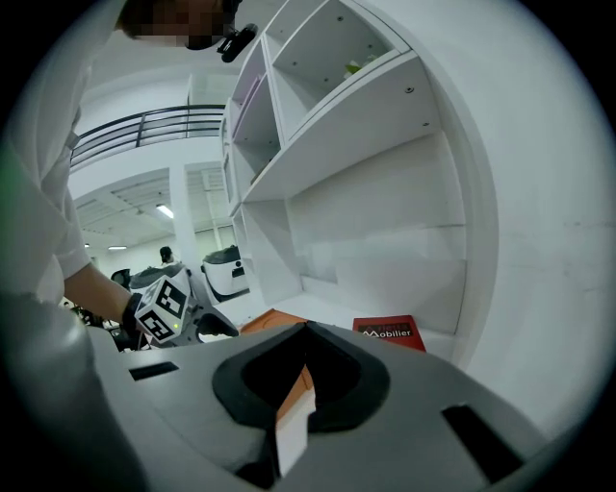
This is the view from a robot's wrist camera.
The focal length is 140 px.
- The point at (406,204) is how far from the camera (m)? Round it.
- 0.35 m
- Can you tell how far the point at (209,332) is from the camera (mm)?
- 268 mm
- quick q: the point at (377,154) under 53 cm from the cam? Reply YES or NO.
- YES
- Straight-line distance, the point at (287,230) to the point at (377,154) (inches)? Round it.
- 21 in
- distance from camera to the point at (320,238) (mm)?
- 669 mm
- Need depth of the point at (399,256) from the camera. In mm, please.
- 399 mm
